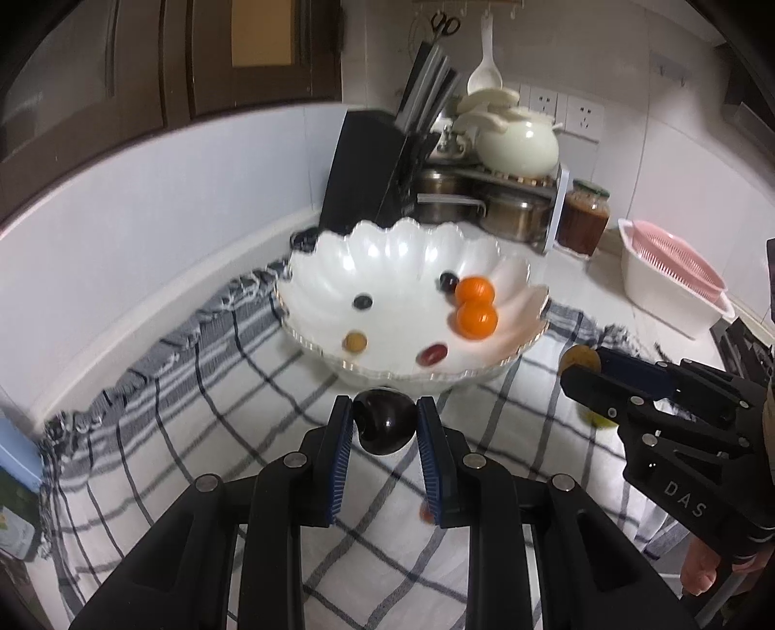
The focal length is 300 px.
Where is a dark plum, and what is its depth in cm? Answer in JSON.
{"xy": [385, 426], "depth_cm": 11.2}
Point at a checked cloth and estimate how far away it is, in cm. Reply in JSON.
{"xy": [203, 435], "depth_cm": 22.9}
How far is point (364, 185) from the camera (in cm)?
40.7
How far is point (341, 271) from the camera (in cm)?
37.1
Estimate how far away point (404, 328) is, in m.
0.331
